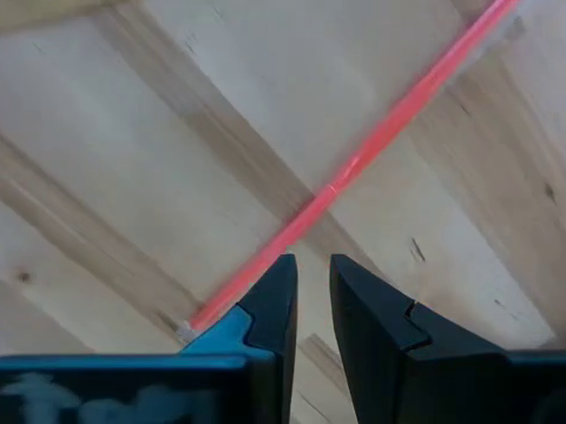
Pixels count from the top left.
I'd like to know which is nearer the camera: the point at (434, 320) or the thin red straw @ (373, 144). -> Should be the point at (434, 320).
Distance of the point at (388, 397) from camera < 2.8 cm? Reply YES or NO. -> NO
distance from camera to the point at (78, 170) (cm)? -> 15.7 cm from the camera.
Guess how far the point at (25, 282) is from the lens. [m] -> Its depth is about 0.174 m.
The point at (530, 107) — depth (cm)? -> 15.0 cm.
